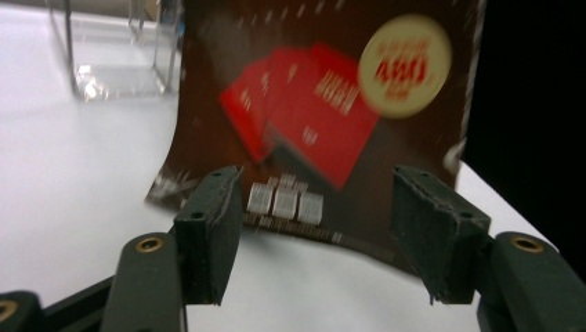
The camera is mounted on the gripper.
From the camera's viewpoint, is the spot at (281, 210) closer in than the spot at (38, 144)?
1) No 2) Yes
2) Yes

How far is the spot at (337, 90) from the magazine cover at pixel (325, 118)?
1.7 cm.

Need the camera-distance difference: the spot at (116, 14) minus the spot at (337, 90).
1) 13.4 cm 2) 20.1 cm
2) 20.1 cm

Give me the range from the camera to the magazine cover at pixel (325, 118).
1) 17.2 cm 2) 2.4 cm 3) 8.9 cm 4) 4.6 cm
1) 17.2 cm

Is the spot at (75, 79) more remote from the camera than the spot at (300, 227)?
1) Yes 2) No
1) Yes

What is the Euclidean distance between the spot at (300, 227) and the spot at (116, 14)?
1) 37.0 cm 2) 13.4 cm 3) 22.3 cm
1) 37.0 cm

Tell me the distance from the viewpoint to the spot at (467, 188).
1) 42.7 cm 2) 21.1 cm 3) 173.8 cm 4) 86.1 cm
1) 42.7 cm

